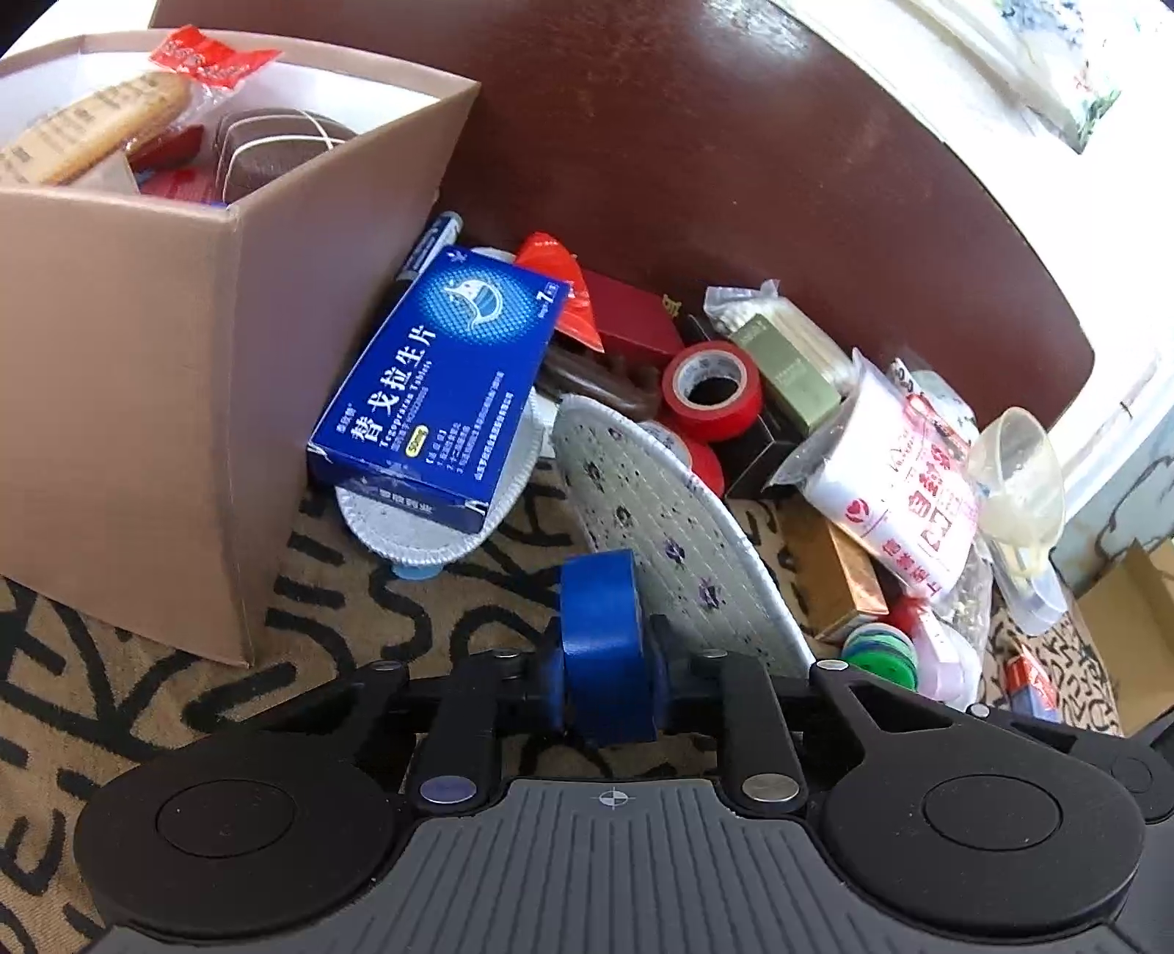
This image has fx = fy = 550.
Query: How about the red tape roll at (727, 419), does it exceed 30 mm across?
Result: yes
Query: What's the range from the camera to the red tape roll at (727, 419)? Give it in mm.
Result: The red tape roll at (727, 419) sits about 244 mm away.
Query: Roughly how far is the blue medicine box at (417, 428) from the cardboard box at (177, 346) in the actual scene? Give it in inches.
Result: roughly 3.9 in
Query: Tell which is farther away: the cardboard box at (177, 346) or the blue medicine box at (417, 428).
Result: The blue medicine box.
